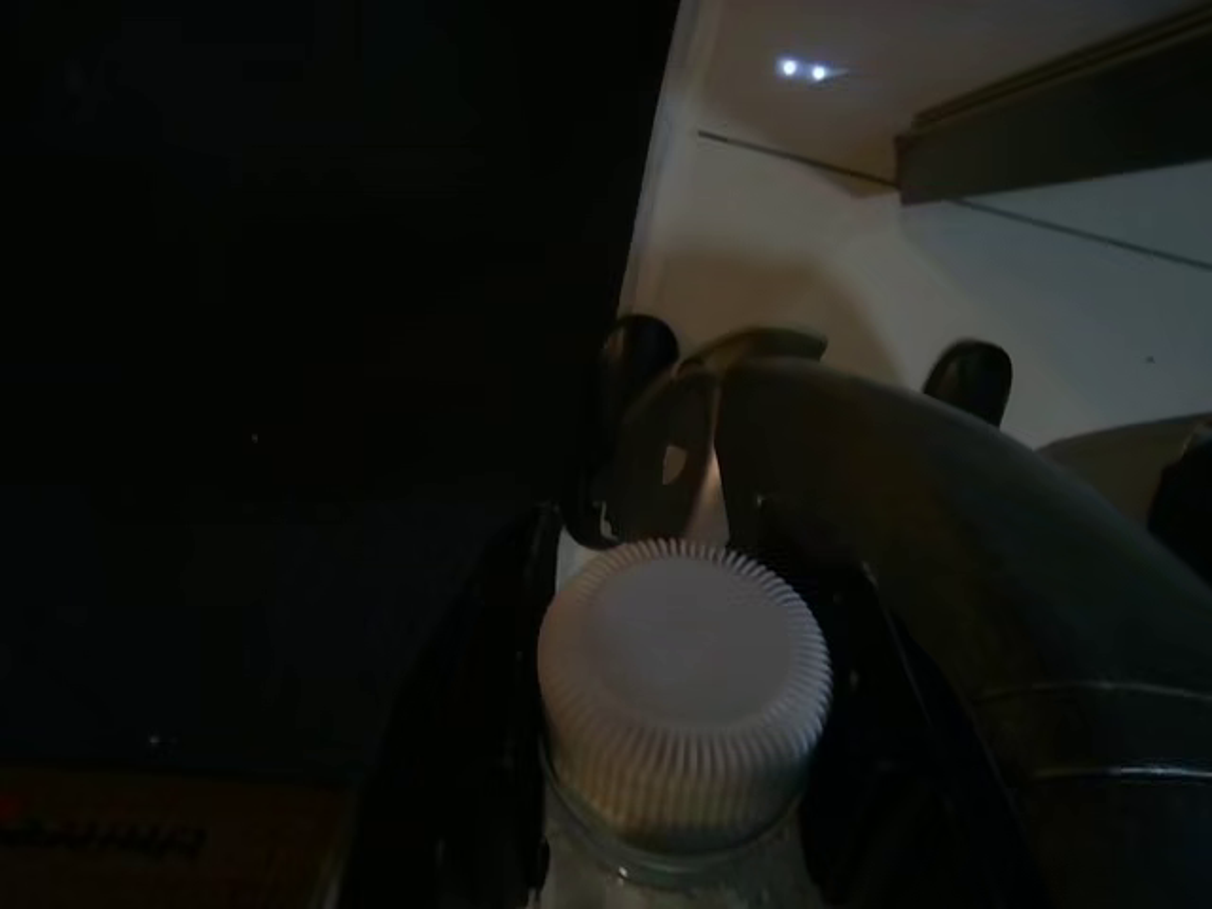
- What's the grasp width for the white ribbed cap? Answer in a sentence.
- The white ribbed cap is roughly 0.027 m across.
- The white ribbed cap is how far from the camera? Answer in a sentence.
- The depth at the white ribbed cap is 0.073 m.
